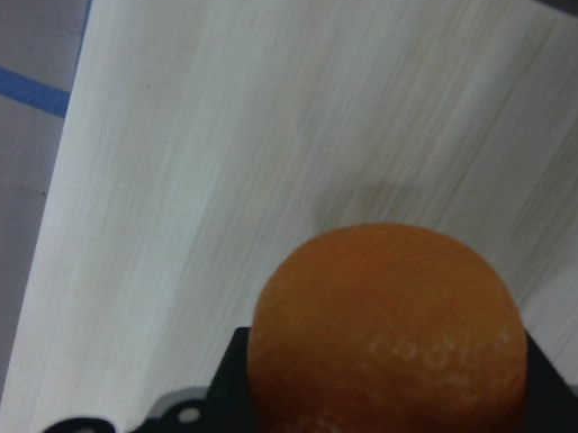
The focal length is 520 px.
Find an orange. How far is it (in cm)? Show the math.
Location: (389, 325)
Edges: (252, 328), (524, 328)
Size in pixels = 524 - 252 = 272 px
Physical size ~ 6.5 cm
Distance from the camera = focal length * physical size / size in pixels = 520 * 6.5 / 272 = 12.4 cm
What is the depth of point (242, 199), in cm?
17.9
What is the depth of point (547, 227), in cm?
17.3
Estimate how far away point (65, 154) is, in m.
0.180
